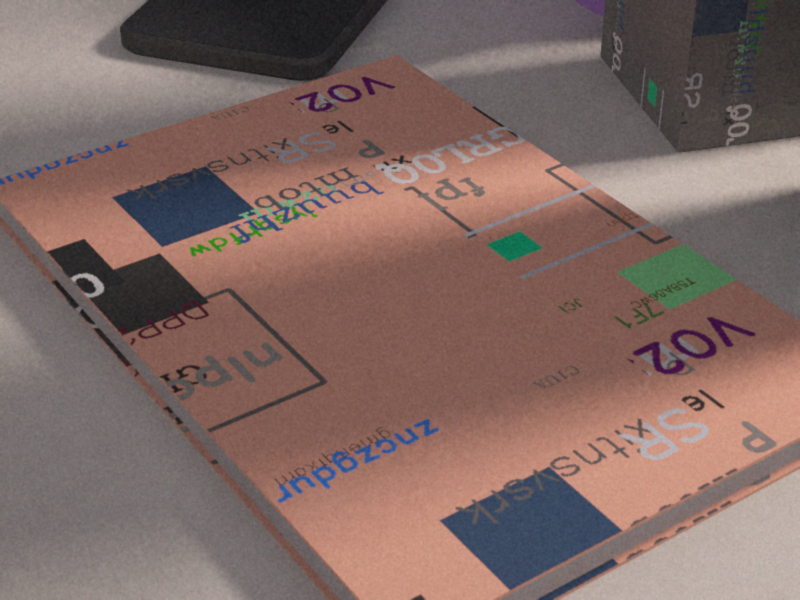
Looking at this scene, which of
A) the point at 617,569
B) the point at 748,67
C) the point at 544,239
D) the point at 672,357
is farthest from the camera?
the point at 748,67

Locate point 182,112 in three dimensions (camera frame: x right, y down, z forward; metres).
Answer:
(-0.070, -0.060, 0.492)

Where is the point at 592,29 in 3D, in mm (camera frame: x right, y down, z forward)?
(68, -96, 542)

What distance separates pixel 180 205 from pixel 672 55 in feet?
0.512

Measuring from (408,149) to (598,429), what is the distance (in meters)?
0.134

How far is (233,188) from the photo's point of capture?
43.4 cm

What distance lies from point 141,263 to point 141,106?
0.108 metres

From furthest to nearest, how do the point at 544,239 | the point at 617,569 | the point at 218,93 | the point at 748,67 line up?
the point at 218,93
the point at 748,67
the point at 544,239
the point at 617,569

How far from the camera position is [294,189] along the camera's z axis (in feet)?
1.422

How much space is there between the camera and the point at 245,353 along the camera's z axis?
1.219ft

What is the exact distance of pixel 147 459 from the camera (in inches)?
14.04

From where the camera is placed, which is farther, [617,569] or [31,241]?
[31,241]

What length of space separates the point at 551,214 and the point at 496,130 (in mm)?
49

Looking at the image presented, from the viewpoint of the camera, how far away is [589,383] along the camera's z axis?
362mm

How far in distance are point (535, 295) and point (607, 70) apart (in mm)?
151

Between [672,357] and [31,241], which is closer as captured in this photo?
[672,357]

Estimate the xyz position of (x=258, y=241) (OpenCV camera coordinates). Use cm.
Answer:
(-3.8, -1.6, 41.2)

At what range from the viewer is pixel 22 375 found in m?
0.382

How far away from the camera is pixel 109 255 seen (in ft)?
1.332

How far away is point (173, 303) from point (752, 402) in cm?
14.5

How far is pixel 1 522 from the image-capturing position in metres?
0.339

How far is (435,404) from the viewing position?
0.356 m

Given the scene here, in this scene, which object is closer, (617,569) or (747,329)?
(617,569)
